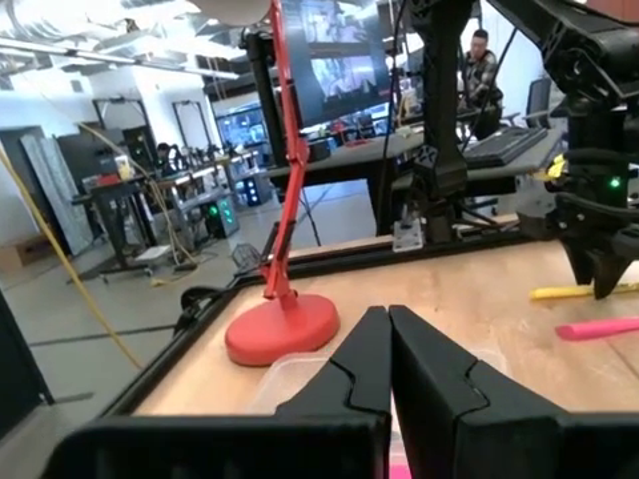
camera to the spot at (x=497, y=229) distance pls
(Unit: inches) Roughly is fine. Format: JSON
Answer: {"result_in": 29}
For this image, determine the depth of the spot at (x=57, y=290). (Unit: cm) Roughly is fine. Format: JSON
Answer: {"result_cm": 459}
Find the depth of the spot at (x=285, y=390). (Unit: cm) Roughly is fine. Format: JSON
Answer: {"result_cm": 44}
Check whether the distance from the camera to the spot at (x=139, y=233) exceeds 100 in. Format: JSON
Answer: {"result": true}
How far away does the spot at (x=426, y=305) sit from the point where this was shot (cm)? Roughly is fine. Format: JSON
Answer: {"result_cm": 57}
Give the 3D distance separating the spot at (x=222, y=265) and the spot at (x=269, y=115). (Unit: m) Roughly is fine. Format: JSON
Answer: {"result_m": 2.96}
